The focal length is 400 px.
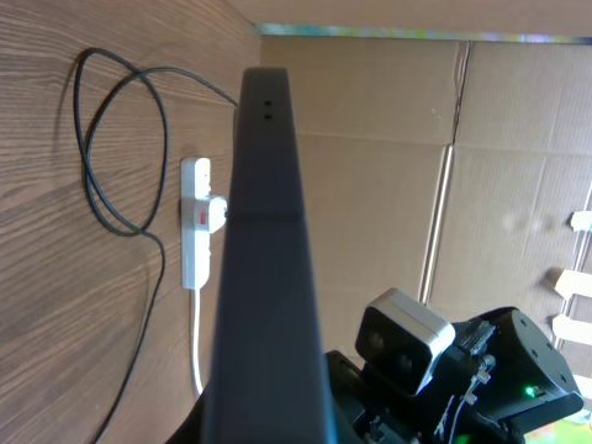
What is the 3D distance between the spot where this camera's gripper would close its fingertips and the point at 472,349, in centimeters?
16.9

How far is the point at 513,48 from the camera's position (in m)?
0.832

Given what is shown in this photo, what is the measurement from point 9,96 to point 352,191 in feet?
2.474

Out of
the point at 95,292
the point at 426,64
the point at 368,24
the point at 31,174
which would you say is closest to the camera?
the point at 31,174

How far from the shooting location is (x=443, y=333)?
0.212m

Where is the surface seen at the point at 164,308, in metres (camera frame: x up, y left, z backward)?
(-0.126, 0.191, -0.573)

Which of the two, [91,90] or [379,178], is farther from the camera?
[379,178]

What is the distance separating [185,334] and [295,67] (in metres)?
0.626

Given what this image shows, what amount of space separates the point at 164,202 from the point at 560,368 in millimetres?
461

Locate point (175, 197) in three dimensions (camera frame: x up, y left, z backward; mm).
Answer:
(35, 174, -571)

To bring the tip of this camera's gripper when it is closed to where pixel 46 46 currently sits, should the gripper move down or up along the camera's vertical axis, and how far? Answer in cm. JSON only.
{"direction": "up", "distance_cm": 17.7}

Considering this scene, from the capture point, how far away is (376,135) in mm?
918

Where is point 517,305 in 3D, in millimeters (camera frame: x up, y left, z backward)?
(-192, -510, -947)

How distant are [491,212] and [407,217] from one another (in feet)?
0.587

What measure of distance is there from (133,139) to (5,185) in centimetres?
17.9

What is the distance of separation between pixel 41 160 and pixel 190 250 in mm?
307

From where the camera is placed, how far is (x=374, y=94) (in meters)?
0.901

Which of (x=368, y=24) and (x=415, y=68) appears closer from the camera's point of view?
(x=368, y=24)

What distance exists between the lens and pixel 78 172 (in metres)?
0.368

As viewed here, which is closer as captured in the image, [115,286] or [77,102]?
[77,102]

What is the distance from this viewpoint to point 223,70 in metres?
0.704

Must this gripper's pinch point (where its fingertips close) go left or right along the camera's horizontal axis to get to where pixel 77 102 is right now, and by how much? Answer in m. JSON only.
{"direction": "left", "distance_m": 0.192}

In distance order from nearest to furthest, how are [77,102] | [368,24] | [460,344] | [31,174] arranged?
[460,344]
[31,174]
[77,102]
[368,24]

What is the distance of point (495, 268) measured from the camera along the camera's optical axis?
93.7cm

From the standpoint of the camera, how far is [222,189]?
2.495 ft

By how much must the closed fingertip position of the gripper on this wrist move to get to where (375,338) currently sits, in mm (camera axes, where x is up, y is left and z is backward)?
(-31, -50, -130)

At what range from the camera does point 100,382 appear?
0.438 meters
